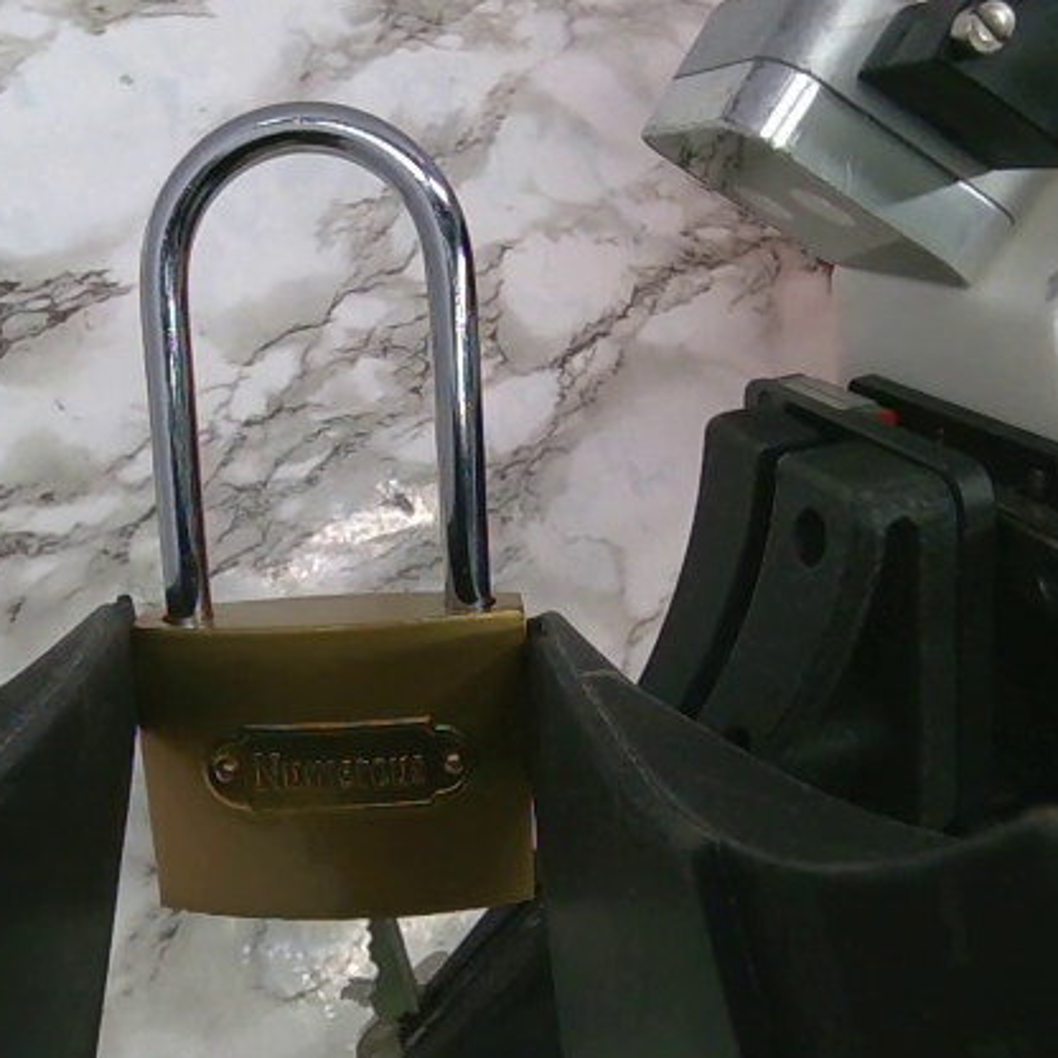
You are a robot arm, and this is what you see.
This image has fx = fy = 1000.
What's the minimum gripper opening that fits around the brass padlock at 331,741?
0.045 metres
